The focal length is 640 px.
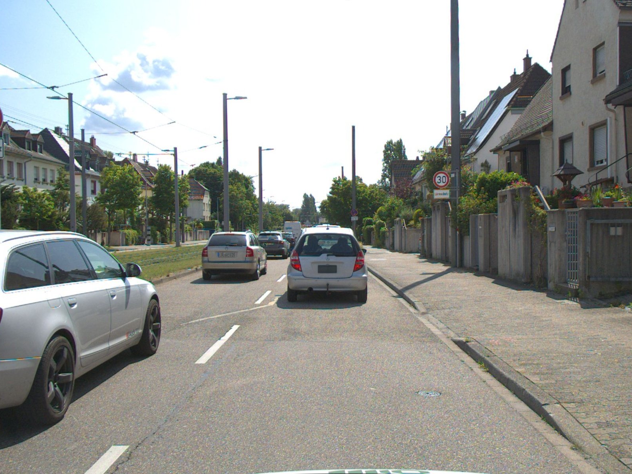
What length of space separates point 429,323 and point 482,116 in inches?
1687

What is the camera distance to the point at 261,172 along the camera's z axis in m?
59.8

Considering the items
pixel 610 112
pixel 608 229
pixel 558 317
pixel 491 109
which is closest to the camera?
pixel 558 317

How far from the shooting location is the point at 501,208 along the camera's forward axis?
18281 mm

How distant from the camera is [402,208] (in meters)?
52.7

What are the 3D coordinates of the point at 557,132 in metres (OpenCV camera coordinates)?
(9.91, -4.07, 25.68)

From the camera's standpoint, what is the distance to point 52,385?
5018 mm

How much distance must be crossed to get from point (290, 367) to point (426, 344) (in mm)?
2359

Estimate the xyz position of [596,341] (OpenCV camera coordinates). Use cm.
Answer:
(352, 126, 788)

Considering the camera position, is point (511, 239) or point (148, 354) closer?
point (148, 354)

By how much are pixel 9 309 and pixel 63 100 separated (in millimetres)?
35370

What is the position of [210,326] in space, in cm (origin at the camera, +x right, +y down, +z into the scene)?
(-167, 136, 1021)

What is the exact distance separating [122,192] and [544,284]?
184 ft

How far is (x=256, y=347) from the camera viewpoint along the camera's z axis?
837cm

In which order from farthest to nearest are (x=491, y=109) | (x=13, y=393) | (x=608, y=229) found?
(x=491, y=109)
(x=608, y=229)
(x=13, y=393)

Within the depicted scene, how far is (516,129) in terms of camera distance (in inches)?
1270

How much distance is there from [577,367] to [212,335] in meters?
5.02

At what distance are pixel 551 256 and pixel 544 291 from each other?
3.55ft

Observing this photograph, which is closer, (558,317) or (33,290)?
(33,290)

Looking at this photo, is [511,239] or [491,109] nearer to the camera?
[511,239]

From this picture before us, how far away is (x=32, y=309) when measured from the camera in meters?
4.74

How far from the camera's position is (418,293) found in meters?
14.6

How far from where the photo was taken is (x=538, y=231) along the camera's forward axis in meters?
15.5
